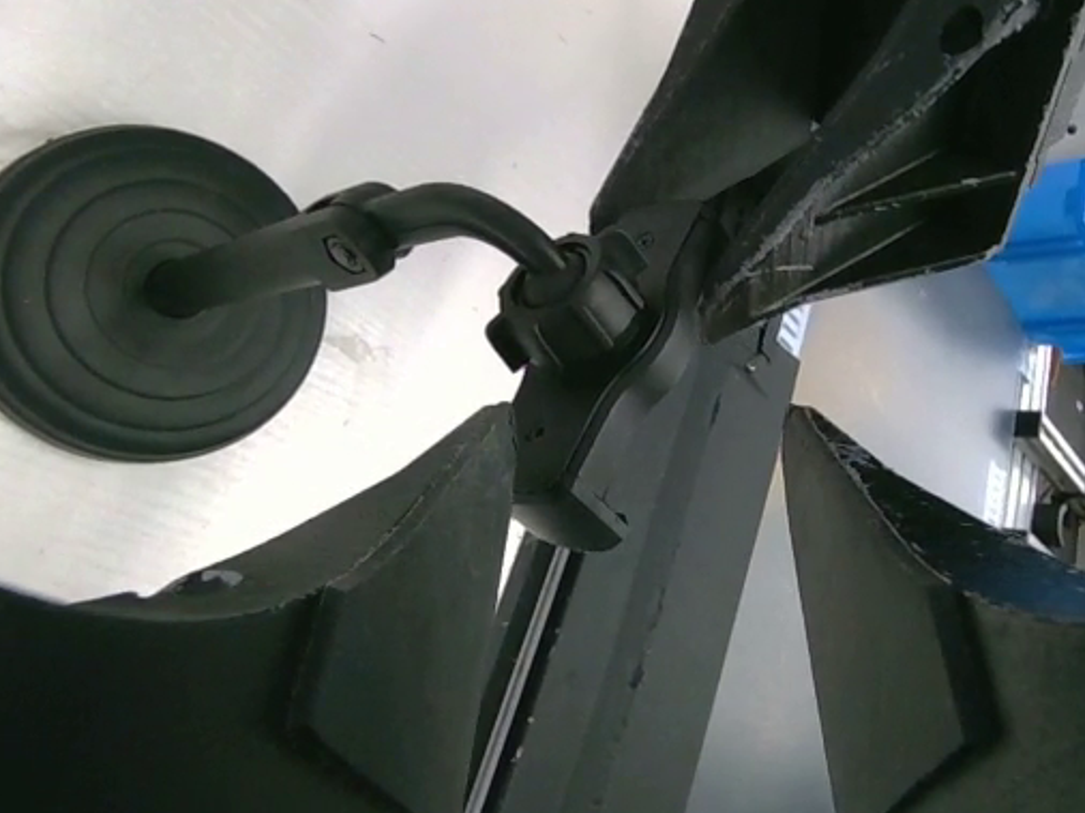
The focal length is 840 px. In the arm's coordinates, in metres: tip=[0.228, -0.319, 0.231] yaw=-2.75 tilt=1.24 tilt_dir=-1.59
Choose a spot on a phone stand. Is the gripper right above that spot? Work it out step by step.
Phone stand: at (127, 292)
Where the gripper would land: (602, 425)
Gap right in the picture: about -0.025 m
Gap up in the picture: about 0.047 m
Picture right, in the arm's axes = (cos(yaw), sin(yaw)) = (cos(-2.75), sin(-2.75)) = (-0.924, -0.382)
Picture up, in the arm's axes = (-sin(yaw), cos(yaw)) = (0.382, -0.924)
Move = gap right * picture right + gap up * picture up = -0.025 * (-0.924, -0.382) + 0.047 * (0.382, -0.924) = (0.041, -0.034) m
New position = tip + move = (0.228, -0.319) + (0.041, -0.034) = (0.269, -0.353) m
Length of the move = sqrt(0.041^2 + (-0.034)^2) = 0.053 m
Lined up (within 0.02 m)? 0.053 >= 0.02, so no
